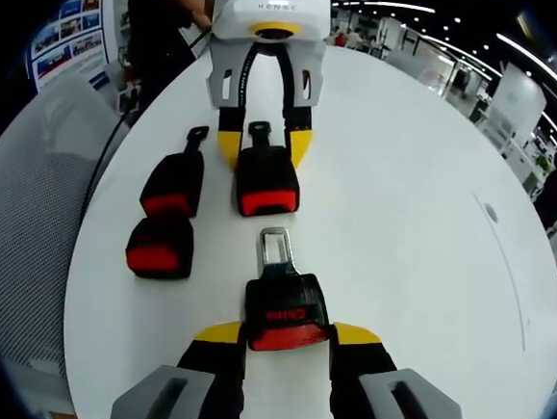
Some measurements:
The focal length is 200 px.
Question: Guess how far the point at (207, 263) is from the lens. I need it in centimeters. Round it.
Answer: 15 cm, roughly.

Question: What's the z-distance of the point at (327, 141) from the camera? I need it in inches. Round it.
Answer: It's 10 in away.

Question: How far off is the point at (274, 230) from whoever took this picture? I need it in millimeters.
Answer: 170 mm, roughly.

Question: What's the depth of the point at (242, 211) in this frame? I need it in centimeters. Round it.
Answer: Its depth is about 17 cm.

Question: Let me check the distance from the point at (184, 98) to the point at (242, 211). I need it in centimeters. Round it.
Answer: roughly 33 cm

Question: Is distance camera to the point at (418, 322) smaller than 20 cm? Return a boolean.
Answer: True

